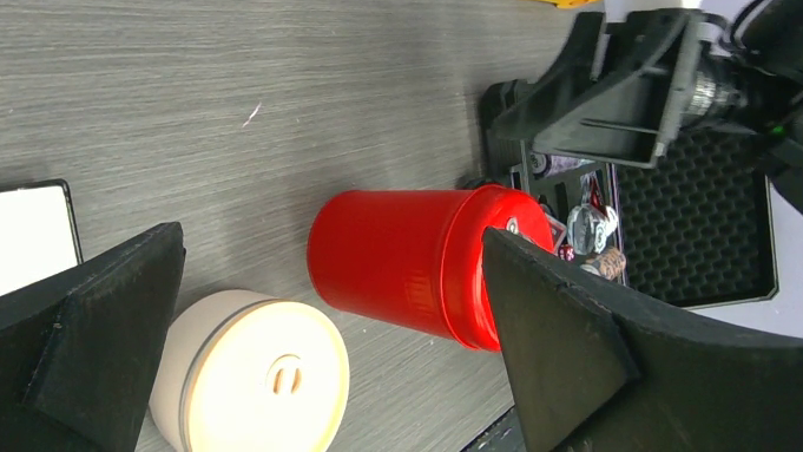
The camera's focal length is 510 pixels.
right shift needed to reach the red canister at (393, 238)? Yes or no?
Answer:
Yes.
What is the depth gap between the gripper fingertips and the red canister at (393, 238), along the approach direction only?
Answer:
Roughly 10.7 cm ahead of the tips.
